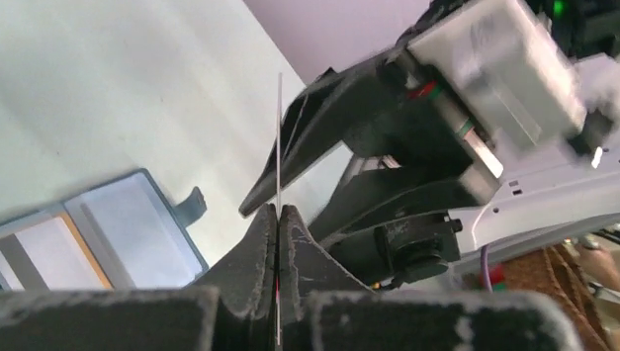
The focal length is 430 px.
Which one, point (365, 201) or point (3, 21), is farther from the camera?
point (3, 21)

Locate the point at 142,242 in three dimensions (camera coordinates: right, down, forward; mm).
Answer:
(-125, 50, 311)

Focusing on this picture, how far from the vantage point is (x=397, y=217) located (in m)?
0.228

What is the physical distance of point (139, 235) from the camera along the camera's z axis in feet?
1.022

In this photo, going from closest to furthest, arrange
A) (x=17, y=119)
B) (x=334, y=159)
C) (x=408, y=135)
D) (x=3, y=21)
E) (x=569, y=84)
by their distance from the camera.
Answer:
(x=569, y=84) < (x=408, y=135) < (x=17, y=119) < (x=3, y=21) < (x=334, y=159)

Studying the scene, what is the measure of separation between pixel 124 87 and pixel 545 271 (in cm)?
68.3

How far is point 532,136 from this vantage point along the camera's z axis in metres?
0.157

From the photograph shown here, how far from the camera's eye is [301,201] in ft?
1.738

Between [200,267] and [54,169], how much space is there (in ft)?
0.437

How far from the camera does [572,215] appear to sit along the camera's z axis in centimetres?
41.1

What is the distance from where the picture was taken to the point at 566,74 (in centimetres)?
14.7

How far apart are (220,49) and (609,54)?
42.4 cm

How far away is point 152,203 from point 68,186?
6.3 centimetres

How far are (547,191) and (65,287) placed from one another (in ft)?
1.327

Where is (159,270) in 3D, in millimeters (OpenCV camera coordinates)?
(-113, 71, 312)

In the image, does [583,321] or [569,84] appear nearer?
[569,84]

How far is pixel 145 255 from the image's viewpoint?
309mm

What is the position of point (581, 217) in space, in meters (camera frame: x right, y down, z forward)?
(0.253, 0.038, 0.411)

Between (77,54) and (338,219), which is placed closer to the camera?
(338,219)

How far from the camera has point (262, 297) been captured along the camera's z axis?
0.241 feet

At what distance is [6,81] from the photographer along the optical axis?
0.964 feet

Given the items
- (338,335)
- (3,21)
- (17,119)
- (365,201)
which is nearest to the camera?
(338,335)

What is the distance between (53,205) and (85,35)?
178 mm
